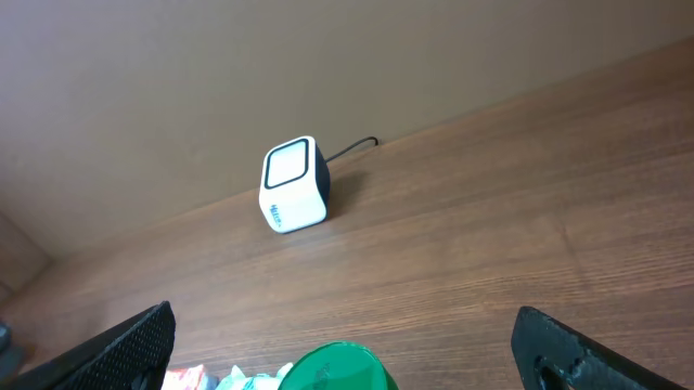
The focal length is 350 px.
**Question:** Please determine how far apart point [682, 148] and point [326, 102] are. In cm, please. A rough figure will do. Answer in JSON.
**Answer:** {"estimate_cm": 45}

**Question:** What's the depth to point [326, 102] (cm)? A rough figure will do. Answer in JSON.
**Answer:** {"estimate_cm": 59}

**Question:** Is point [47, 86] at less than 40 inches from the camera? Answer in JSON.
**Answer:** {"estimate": true}

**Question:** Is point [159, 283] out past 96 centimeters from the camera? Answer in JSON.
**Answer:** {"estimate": false}

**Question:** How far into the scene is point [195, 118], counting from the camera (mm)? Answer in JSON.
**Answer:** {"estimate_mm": 638}

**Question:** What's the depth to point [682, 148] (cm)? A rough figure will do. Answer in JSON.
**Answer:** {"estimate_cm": 32}

